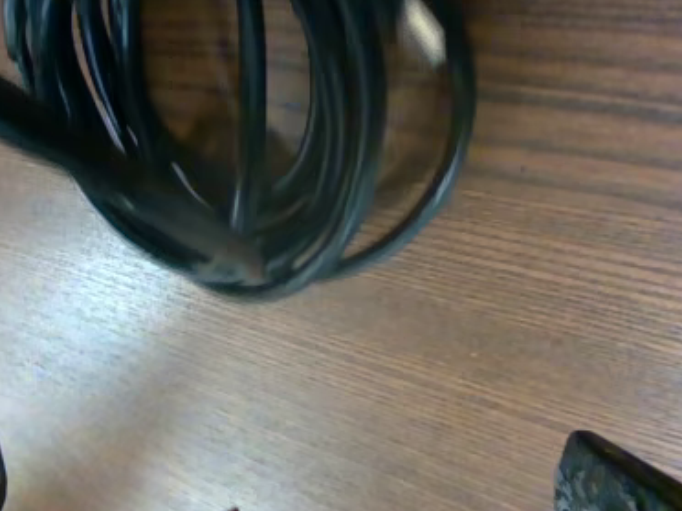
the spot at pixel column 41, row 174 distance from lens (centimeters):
24
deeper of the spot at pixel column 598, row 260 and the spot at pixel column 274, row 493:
spot at pixel column 274, row 493
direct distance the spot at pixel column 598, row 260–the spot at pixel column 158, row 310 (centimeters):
16
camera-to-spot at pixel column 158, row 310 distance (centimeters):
23
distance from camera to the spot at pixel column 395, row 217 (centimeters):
17
